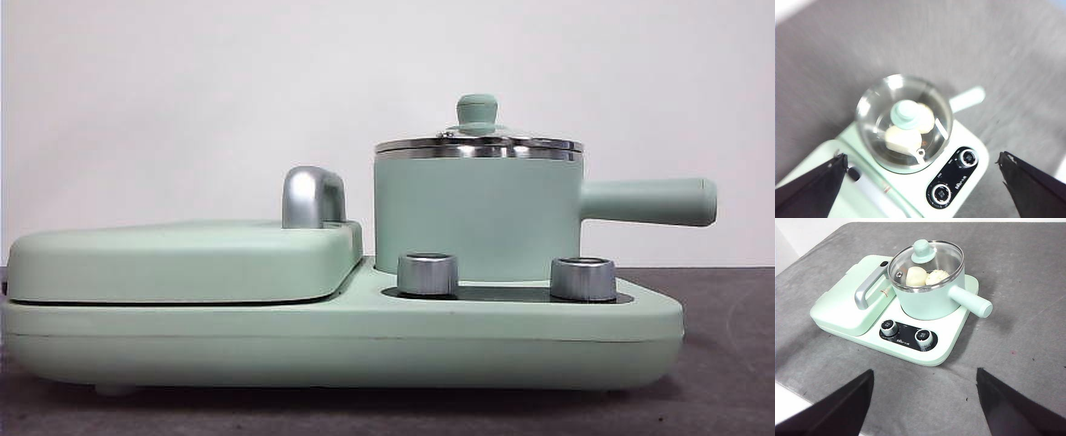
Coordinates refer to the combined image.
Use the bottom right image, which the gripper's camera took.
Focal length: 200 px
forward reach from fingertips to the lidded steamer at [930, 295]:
27 centimetres
